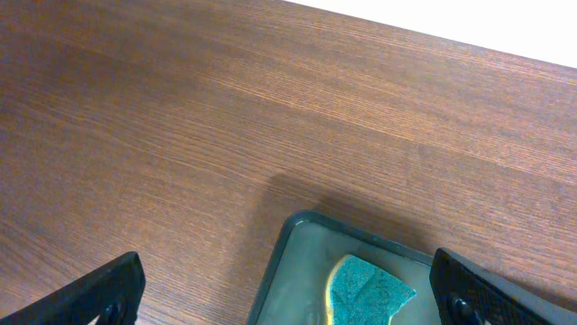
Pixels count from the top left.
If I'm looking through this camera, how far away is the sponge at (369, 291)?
26.6 centimeters
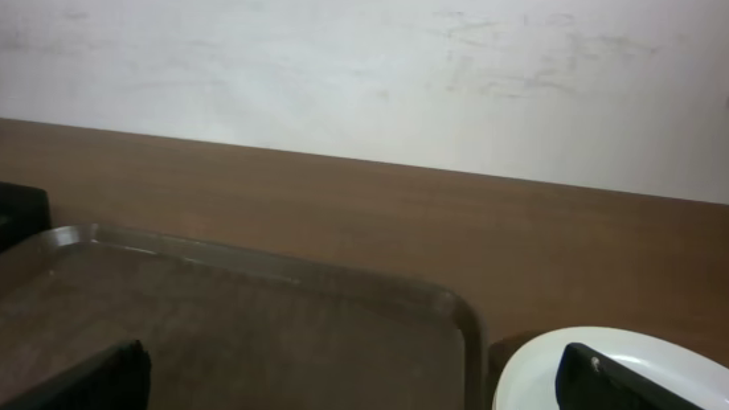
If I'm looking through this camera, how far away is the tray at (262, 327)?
32.5 centimeters
